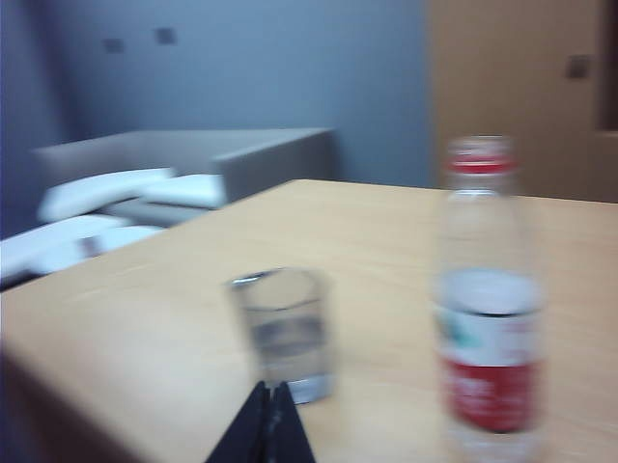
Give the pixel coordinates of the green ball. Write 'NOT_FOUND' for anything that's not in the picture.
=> NOT_FOUND
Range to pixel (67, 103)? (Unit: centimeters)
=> 350.5 cm
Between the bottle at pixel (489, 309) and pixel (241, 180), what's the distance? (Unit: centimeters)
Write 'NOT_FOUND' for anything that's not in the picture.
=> 168.3 cm
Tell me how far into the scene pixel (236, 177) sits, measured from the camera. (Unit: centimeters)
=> 185.1 cm
